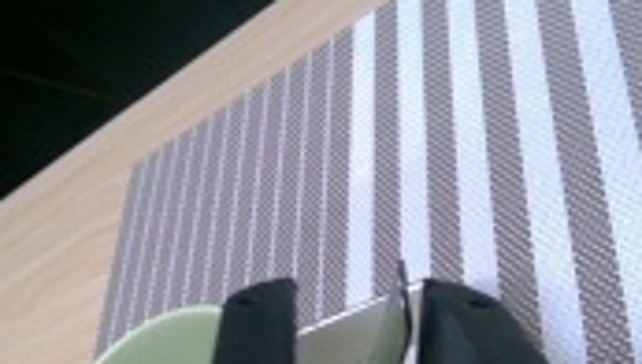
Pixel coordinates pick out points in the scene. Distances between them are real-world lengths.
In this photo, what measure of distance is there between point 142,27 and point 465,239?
1.52 meters

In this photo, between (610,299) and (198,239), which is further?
(198,239)

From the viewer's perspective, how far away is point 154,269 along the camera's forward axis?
36.9 centimetres

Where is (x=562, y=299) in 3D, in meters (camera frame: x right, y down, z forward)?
(0.064, 0.032, 0.218)

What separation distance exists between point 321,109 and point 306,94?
0.02m

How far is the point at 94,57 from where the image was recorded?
5.538 ft

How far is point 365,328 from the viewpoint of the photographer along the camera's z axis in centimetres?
23.5

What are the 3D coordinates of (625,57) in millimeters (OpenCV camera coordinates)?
(89, -36, 248)

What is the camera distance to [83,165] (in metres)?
0.49

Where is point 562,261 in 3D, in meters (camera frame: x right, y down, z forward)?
(0.066, 0.022, 0.224)

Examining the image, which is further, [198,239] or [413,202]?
[198,239]

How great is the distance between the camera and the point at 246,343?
8.8 cm

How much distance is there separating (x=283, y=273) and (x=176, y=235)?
0.09 m

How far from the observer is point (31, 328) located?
42.6 cm

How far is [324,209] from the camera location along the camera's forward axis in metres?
0.31

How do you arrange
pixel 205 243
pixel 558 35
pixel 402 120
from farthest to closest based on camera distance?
pixel 205 243 → pixel 402 120 → pixel 558 35

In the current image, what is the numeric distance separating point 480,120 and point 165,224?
0.562 ft

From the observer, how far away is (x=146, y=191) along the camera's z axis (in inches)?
16.33

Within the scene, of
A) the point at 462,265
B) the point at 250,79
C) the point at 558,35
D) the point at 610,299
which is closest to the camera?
the point at 610,299

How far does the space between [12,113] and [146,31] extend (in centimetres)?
32.6

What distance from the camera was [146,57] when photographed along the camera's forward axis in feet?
5.65

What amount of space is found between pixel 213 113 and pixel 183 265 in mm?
89

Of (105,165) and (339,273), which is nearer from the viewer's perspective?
(339,273)
